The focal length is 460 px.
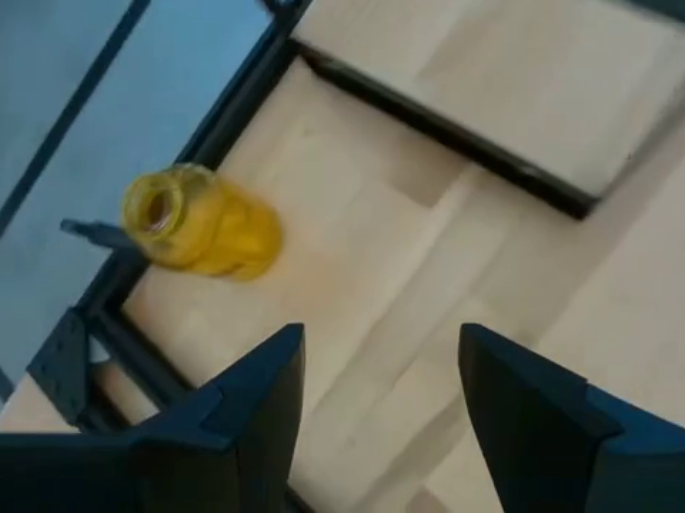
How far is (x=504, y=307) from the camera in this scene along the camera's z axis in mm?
265

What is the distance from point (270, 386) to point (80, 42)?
184.8 cm

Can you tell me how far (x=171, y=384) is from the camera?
30.8cm

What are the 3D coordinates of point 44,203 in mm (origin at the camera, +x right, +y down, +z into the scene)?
(-972, -175, 1489)

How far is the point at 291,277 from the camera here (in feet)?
1.009

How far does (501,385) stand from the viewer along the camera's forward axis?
0.084 metres

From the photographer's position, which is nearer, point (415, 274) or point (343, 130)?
point (415, 274)

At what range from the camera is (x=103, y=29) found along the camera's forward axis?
150.6 cm

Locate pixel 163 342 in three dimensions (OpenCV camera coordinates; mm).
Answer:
(-129, 62, 331)

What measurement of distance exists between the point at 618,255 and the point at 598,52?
106mm

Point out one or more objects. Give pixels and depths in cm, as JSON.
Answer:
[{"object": "upright yellow vase", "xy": [197, 225], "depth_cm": 23.9}]

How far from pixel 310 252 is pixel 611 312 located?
0.179 metres

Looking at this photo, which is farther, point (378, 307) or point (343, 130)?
point (343, 130)

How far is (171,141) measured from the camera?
1369 millimetres

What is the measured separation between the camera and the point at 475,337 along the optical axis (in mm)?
97

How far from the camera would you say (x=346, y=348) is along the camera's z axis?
0.951ft

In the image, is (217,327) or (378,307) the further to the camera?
(217,327)

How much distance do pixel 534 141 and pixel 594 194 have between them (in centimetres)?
3.8
